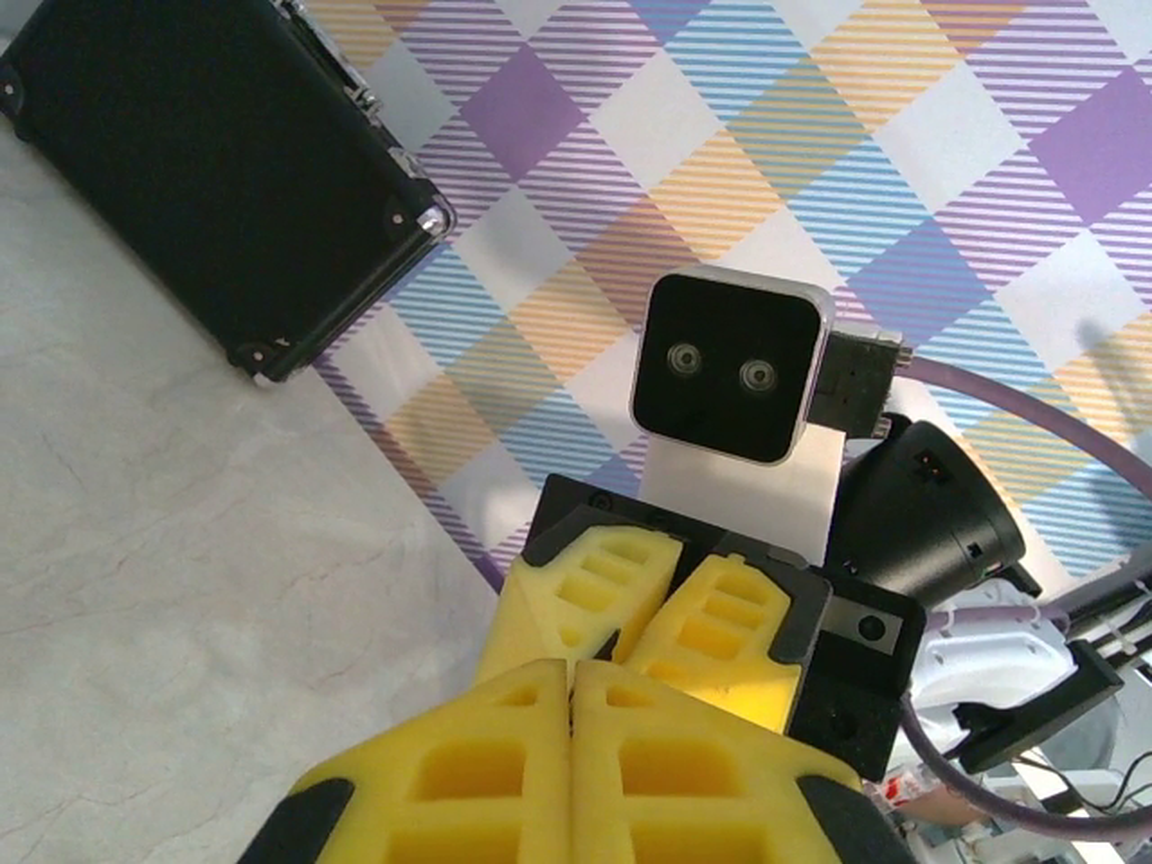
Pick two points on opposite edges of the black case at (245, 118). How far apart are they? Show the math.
True span ≈ 21.6 cm
Edge pixels: (122, 235), (329, 39)
Span in pixels = √((329 - 122)² + (235 - 39)²) = 285 px
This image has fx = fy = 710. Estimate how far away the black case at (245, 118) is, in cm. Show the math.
Distance from the camera = focal length · true span / span in pixels = 710 · 21.6 / 285 = 53.8 cm
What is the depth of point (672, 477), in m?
0.186
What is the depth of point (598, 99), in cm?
63.8
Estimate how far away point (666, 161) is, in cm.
63.7
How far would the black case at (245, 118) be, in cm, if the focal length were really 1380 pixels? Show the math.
Distance from the camera = focal length · true span / span in pixels = 1380 · 21.6 / 285 = 104.6 cm
